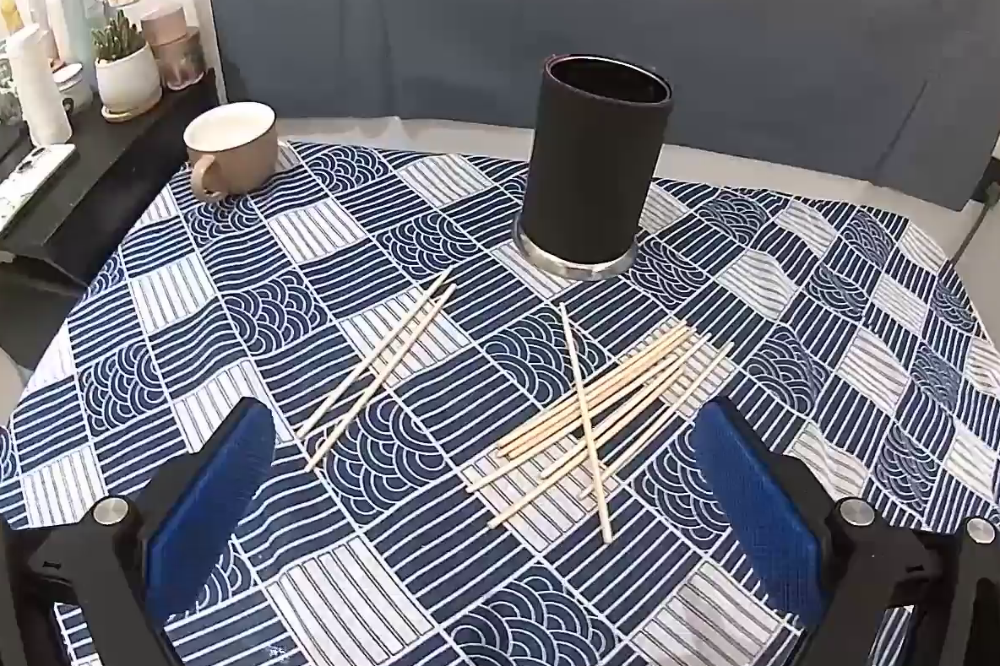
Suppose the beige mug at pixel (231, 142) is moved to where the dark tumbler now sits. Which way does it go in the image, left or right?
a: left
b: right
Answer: b
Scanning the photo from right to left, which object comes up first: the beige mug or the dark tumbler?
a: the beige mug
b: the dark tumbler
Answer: b
